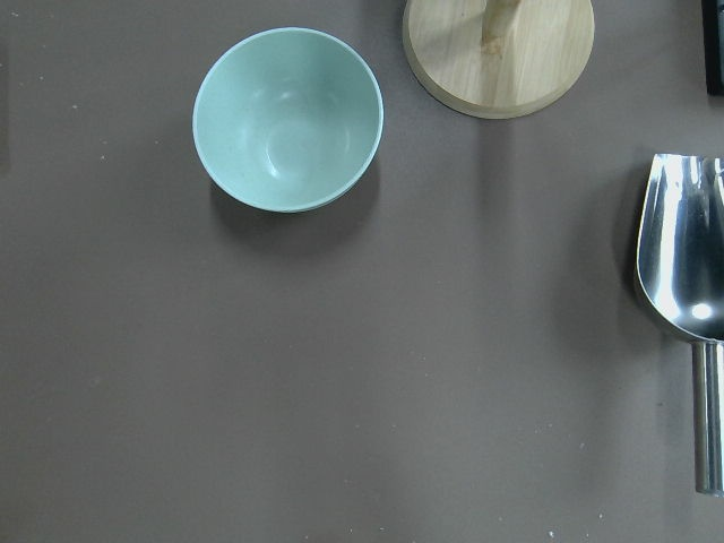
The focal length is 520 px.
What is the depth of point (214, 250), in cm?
41.4
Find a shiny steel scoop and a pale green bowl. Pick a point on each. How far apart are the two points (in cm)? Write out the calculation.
Shiny steel scoop: at (680, 253), depth: about 36.7 cm
Pale green bowl: at (287, 110), depth: about 41.2 cm
Offset in the image plane: about 30.5 cm
Depth offset = 41.2 - 36.7 = 4.5 cm
Distance = sqrt(offset in the image plane^2 + depth offset^2) = sqrt(30.5^2 + 4.5^2) = 30.8 cm
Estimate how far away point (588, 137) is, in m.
0.407
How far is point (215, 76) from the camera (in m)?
0.374
